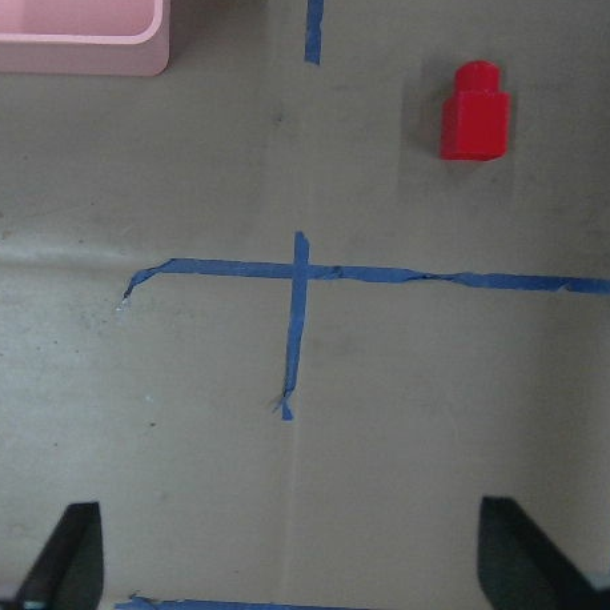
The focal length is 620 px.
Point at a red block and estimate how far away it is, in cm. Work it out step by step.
Location: (474, 112)
Edge pixels: (473, 160), (479, 60)
Apparent span = √((479 - 473)² + (160 - 60)²) = 100 px
Physical span ≈ 6.2 cm
Depth = focal length · physical span / apparent span = 620 · 6.2 / 100 = 38.4 cm
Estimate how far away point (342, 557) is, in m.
0.433
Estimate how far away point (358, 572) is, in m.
0.434
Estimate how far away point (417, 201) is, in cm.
40.9
